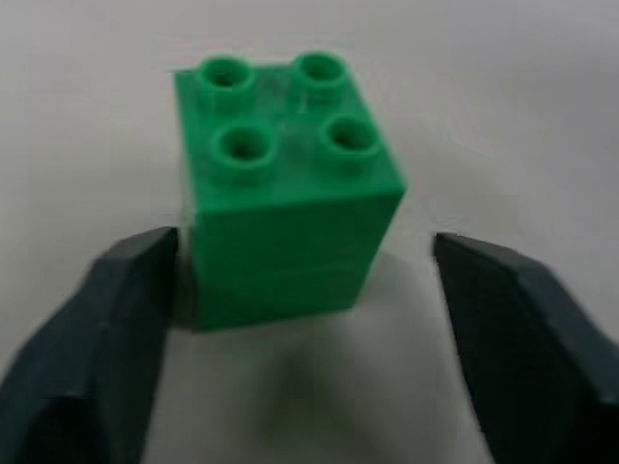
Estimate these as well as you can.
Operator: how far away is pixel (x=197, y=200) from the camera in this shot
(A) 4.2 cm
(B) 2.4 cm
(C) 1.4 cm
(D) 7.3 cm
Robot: (D)
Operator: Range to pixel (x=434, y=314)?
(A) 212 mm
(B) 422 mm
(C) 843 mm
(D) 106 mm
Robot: (D)
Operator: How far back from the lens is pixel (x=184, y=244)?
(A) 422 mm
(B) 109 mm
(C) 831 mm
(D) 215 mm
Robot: (B)
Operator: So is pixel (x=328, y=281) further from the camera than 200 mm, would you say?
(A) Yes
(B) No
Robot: (B)
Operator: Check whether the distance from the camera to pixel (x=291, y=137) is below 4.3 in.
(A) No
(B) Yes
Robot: (B)
